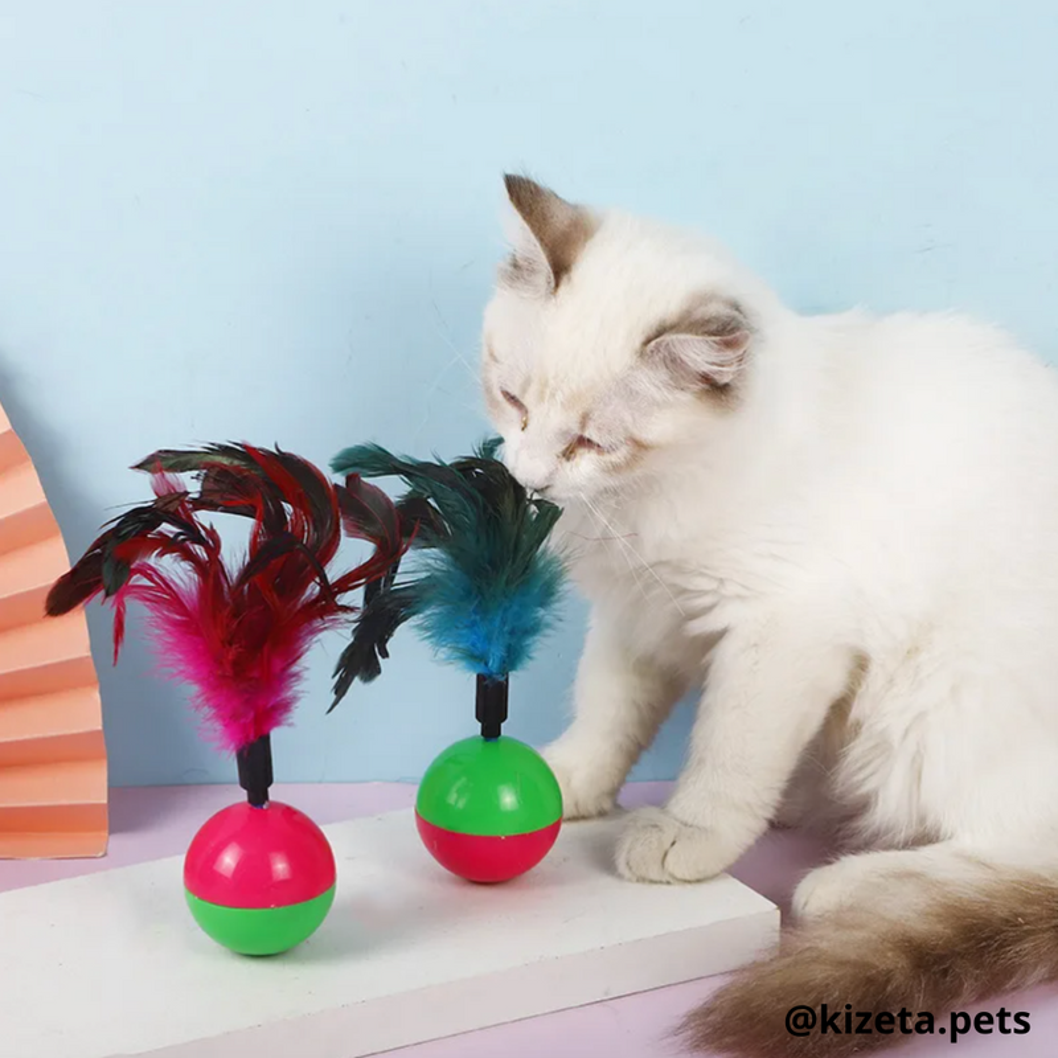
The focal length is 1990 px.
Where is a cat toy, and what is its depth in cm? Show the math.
Pixel: (241, 655)
Endpoints: (229, 445), (261, 952)
Size in pixels = sqrt((261 - 229)^2 + (952 - 445)^2) = 508 px
Real size ≈ 14.6 cm
Distance from the camera = focal length * real size / size in pixels = 1990 * 14.6 / 508 = 57.2 cm
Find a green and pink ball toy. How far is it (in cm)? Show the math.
Pixel: (475, 632)
Endpoints: (447, 466), (495, 882)
Size in pixels = sqrt((495 - 447)^2 + (882 - 466)^2) = 419 px
Real size ≈ 12.9 cm
Distance from the camera = focal length * real size / size in pixels = 1990 * 12.9 / 419 = 61.3 cm
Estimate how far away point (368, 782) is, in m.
0.791
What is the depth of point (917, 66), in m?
0.737
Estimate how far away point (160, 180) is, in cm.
73.0
